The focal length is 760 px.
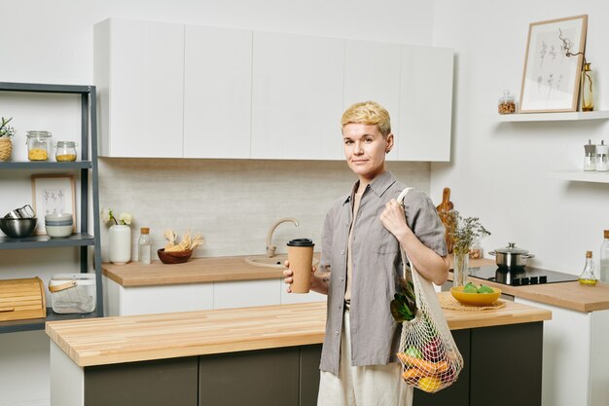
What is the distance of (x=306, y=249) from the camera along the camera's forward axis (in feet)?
7.32

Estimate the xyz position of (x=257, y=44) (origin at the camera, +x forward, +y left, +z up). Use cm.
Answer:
(455, 28, 95)

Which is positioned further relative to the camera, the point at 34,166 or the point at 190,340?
the point at 34,166

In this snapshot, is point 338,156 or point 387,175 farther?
point 338,156

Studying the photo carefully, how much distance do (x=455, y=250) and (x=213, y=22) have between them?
2111 millimetres

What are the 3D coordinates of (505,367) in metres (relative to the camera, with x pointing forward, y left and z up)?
(3.05, -0.81, -0.66)

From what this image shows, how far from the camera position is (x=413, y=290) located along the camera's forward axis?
2205mm

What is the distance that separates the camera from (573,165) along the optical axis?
4387 millimetres

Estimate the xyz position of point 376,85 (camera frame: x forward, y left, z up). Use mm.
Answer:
(4926, -466, 767)

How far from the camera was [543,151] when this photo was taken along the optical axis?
4609mm

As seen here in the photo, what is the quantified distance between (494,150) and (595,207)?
0.93 m

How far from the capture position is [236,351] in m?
2.48

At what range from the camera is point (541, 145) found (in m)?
4.62

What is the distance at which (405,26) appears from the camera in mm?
5438

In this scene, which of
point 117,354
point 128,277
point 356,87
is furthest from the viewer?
point 356,87

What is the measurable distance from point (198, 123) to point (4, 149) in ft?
3.52

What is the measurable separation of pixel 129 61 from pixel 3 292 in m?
1.42

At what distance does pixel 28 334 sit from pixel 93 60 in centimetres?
165

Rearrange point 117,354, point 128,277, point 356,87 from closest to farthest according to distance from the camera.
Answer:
1. point 117,354
2. point 128,277
3. point 356,87

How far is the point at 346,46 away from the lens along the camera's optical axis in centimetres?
482

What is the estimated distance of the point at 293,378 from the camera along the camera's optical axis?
8.50 ft

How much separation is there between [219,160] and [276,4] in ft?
3.63
